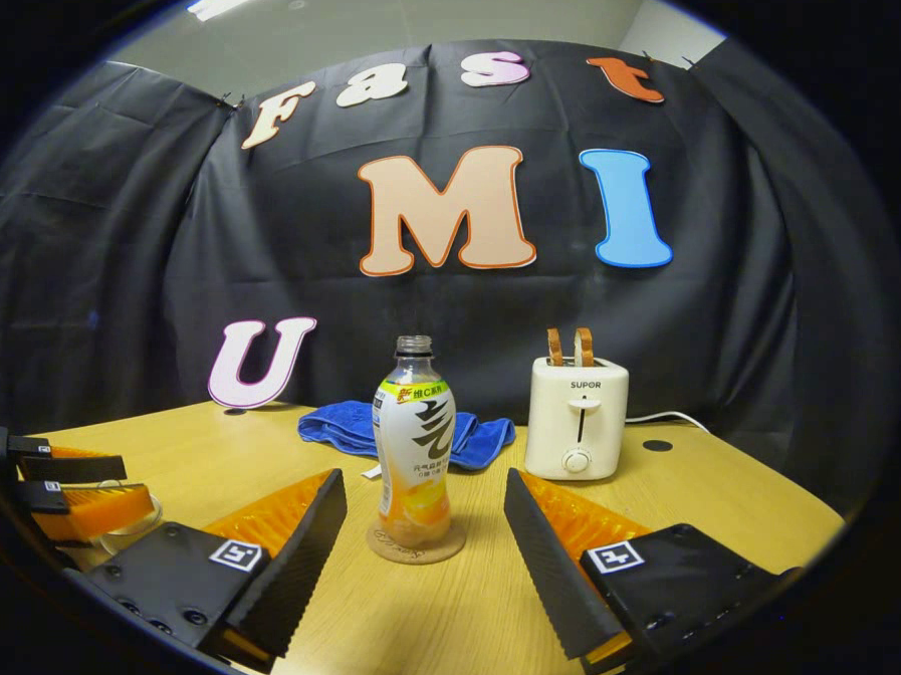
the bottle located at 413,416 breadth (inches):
2
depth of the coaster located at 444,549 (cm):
24
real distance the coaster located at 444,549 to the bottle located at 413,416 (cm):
16
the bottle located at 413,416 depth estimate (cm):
22
